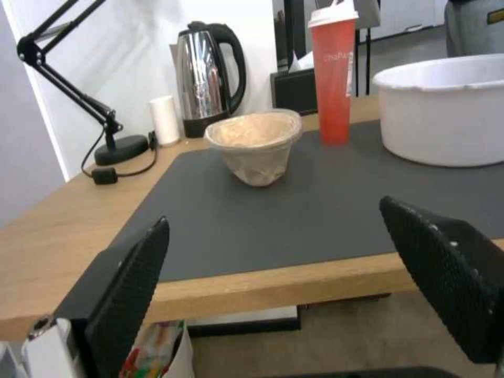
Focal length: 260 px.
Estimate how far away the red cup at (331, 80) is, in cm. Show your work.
True size: about 6.5 cm
Opposite edges: (315, 80), (351, 80)
Size in the image = 351 - 315 = 36 px
Depth = focal length * true size / size in the image = 260 * 6.5 / 36 = 46.9 cm
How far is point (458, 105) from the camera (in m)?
0.324
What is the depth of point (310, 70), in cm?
73.2
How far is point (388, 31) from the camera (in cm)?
246.5
